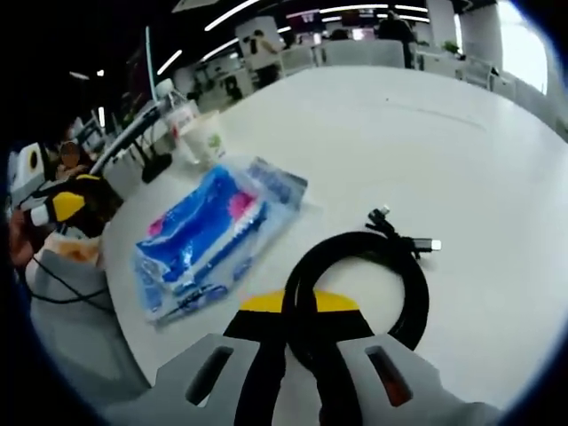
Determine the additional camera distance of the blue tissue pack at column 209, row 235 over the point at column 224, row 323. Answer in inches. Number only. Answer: 1.8
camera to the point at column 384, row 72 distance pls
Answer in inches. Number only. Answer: 21.0
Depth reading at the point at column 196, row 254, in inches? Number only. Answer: 6.1
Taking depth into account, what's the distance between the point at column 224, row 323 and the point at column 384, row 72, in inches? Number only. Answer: 33.7
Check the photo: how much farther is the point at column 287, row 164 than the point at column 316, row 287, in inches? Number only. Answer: 4.3
